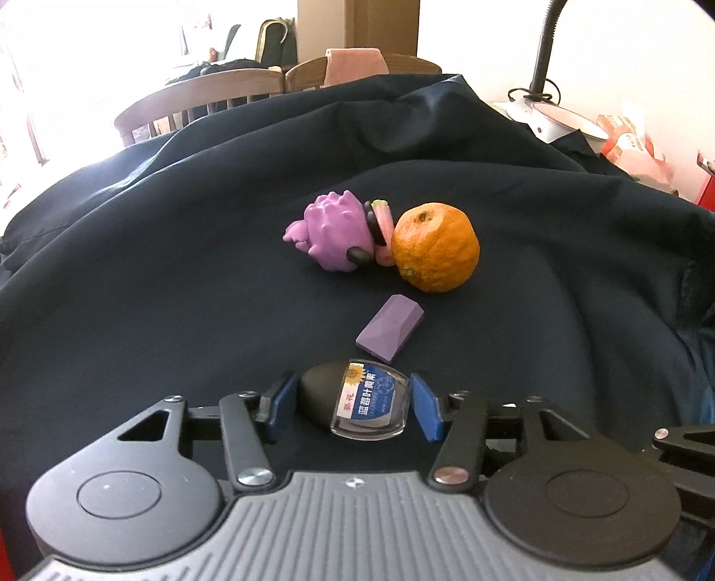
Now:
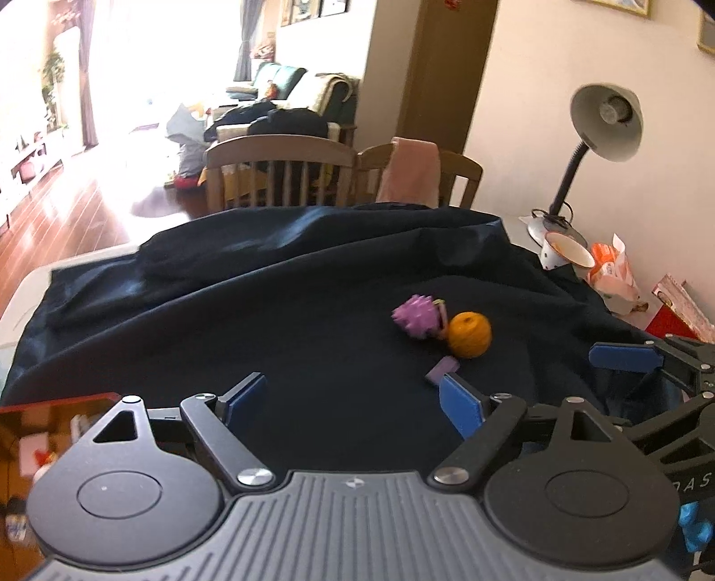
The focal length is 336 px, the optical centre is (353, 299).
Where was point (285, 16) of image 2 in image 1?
out of view
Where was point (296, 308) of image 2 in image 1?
[139, 264]
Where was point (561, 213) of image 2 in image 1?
[546, 91]
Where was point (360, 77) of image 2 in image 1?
[295, 14]
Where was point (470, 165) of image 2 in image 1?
[425, 65]
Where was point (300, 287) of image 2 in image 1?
[141, 230]
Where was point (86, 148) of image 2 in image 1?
[41, 164]
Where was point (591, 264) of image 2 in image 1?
[604, 136]
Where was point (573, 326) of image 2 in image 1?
[609, 214]
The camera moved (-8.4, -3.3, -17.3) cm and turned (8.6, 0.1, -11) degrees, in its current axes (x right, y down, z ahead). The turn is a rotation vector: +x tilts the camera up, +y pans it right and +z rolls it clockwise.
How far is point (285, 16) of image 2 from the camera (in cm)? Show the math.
Same point in image 1: out of view, so can't triangulate
Depth ≈ 277.6 cm
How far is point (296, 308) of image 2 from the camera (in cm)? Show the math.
Same point in image 1: (139, 264)
Lens distortion: too large to triangulate
Depth ≈ 38.0 cm
